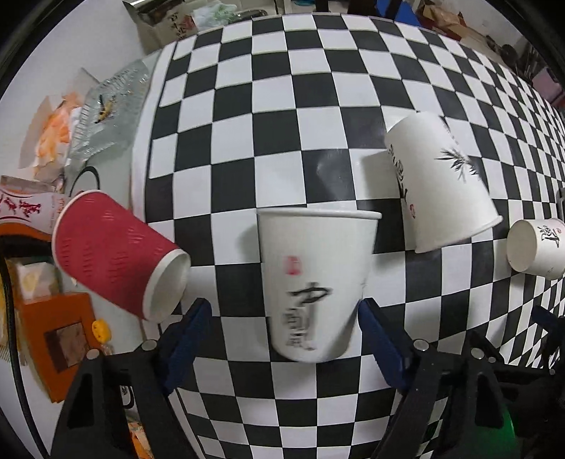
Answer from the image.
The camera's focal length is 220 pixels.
Ranking point (308, 276) and point (423, 293) by distance from the camera, which comes out farther?
A: point (423, 293)
B: point (308, 276)
Answer: A
Let me know the depth of point (227, 389).
A: 27.2 cm
B: 16.1 cm
C: 46.1 cm
Answer: B
Work out how far point (159, 326) is from the camera's viewpoint.
A: 35.7 cm
B: 8.2 cm
C: 17.1 cm
D: 74.1 cm
Answer: C
Please compute the straight-line distance between point (245, 318) and point (159, 326).
A: 4.5 cm
B: 9.1 cm
Answer: B
